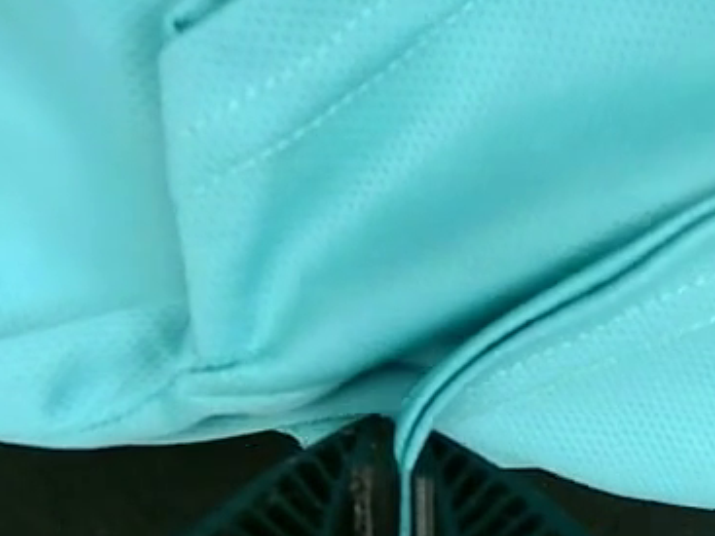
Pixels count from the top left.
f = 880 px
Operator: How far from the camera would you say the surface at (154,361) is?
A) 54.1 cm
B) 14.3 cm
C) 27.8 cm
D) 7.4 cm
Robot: B
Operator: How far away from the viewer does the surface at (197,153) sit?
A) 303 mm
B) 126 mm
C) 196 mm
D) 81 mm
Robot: B
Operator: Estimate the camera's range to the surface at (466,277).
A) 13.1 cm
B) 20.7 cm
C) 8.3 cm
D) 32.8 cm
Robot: A
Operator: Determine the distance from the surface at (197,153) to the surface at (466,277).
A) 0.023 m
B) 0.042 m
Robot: B
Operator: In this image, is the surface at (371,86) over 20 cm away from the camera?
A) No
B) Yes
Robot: A
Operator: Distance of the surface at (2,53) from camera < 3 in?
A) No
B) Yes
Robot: A
